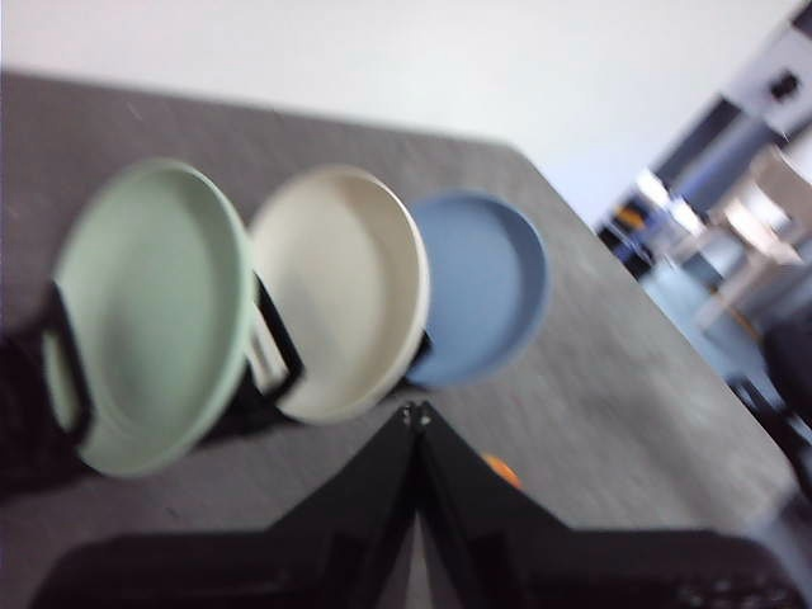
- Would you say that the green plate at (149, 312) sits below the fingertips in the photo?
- no
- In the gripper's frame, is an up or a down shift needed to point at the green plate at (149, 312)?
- down
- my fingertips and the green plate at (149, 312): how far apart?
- 32.3 cm
